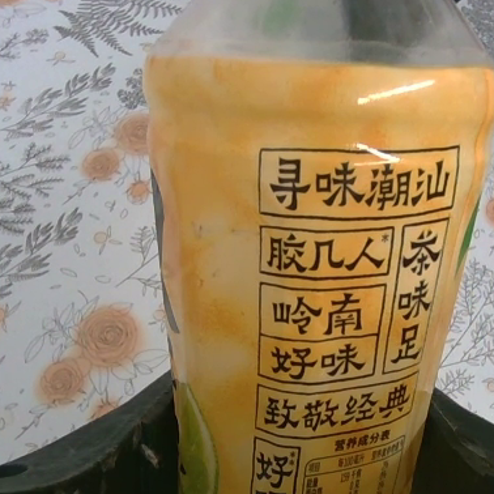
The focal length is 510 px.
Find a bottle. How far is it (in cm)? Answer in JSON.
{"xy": [320, 130], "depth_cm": 6.4}
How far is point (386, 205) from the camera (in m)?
0.069
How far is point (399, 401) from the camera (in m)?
0.087
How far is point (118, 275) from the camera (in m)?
0.374
